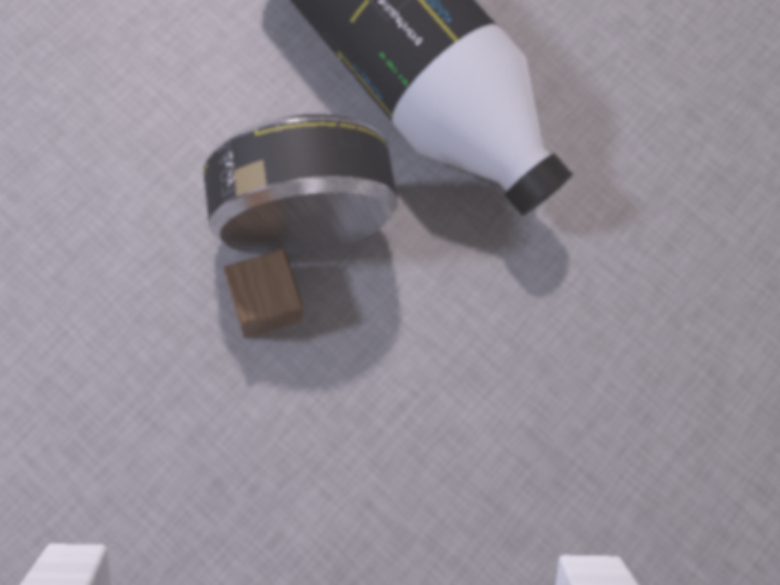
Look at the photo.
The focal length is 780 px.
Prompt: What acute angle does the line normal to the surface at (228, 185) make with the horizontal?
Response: 41°

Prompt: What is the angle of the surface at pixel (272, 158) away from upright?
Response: 73°

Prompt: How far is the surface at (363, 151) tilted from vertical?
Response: 53°

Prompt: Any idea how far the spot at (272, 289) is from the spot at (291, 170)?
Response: 6.5cm

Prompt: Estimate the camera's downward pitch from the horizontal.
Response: 72°

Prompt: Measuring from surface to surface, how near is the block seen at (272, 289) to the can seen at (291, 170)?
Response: 0.4cm

